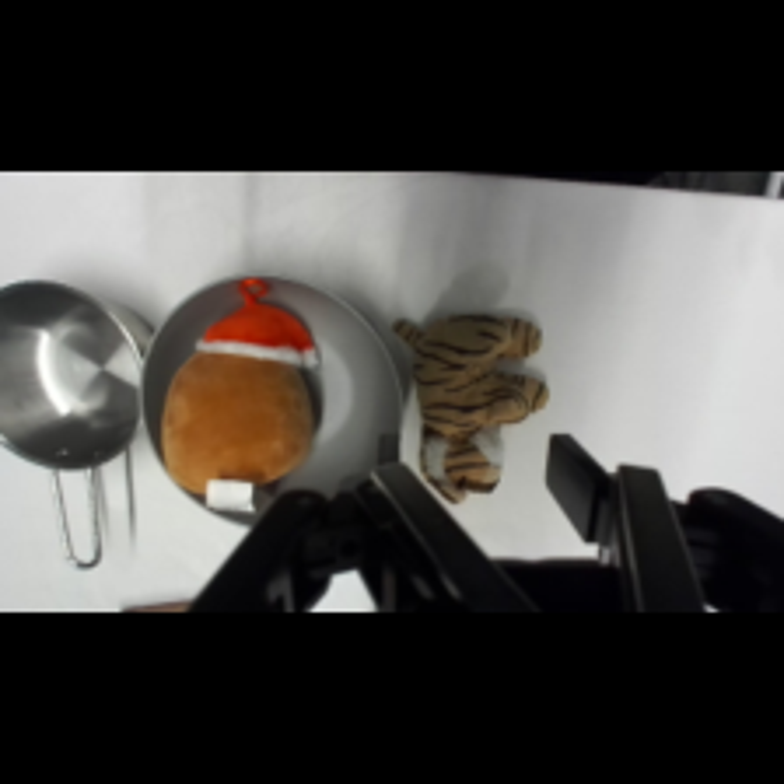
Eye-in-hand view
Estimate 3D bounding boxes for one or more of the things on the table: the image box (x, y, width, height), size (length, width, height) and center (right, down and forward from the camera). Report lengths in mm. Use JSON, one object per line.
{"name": "tiger plush toy", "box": [396, 315, 154, 189], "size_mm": [124, 100, 69], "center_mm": [63, 7, 301]}

